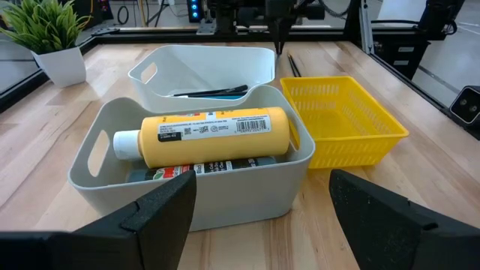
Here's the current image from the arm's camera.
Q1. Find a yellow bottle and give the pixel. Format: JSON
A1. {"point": [217, 135]}

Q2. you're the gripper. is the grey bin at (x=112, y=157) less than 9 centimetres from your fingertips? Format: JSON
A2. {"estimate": false}

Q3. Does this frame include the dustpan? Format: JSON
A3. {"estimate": false}

